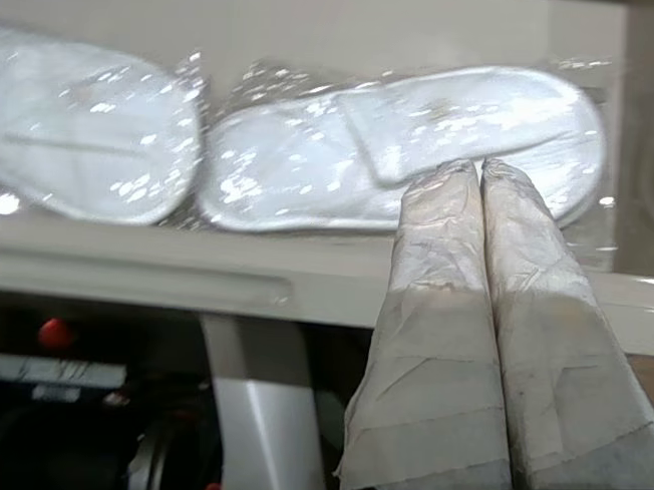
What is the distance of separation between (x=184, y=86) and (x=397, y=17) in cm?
15.8

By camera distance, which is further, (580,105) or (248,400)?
(248,400)

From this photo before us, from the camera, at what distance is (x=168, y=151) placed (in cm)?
42.7

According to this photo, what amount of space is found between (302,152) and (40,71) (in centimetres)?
18.4

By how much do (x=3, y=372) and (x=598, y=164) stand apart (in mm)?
548

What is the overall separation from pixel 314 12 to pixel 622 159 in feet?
0.803

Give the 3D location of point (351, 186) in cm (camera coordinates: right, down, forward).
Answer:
(1.7, -3.8, 41.9)

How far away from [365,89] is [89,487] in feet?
1.496

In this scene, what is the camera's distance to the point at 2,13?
0.506 m

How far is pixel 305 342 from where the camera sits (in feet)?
2.041

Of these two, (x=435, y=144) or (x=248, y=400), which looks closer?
(x=435, y=144)

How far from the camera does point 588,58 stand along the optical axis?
0.437 metres

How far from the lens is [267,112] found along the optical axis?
0.444 metres

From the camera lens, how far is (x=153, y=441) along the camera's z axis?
0.636 m

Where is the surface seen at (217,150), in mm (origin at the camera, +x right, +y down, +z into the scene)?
(-70, -63, 440)

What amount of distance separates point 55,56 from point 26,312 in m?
0.269

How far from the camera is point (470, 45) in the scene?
17.78 inches

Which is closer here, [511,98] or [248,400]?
[511,98]

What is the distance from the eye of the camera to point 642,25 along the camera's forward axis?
0.397 meters

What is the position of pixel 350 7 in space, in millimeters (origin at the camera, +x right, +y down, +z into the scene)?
(18, -174, 469)

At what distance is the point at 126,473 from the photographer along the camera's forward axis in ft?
2.095
